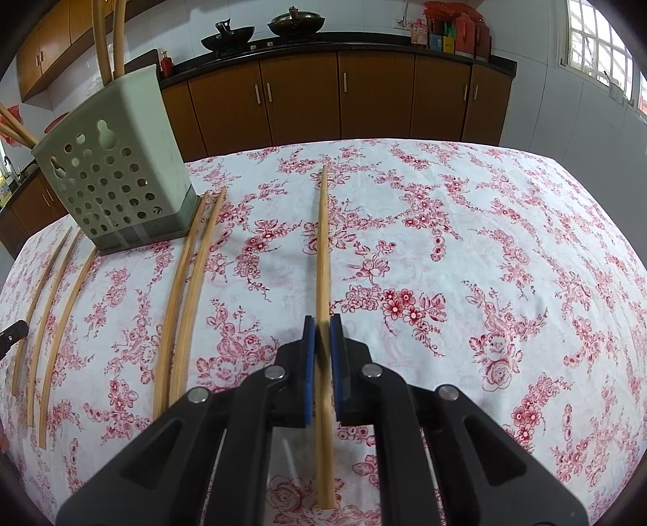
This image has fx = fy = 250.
Prompt: For this photo, is the surface at [506, 340] or the surface at [198, 68] closer to the camera?
Response: the surface at [506, 340]

Prompt: How far does the camera sit from the surface at [330, 312]?
Response: 5.5 inches

Prompt: So which is further, the surface at [292, 53] or the surface at [117, 314]?
Response: the surface at [292, 53]

Prompt: Tell me the distance from the viewpoint to the surface at [122, 262].
Response: 7.0 inches

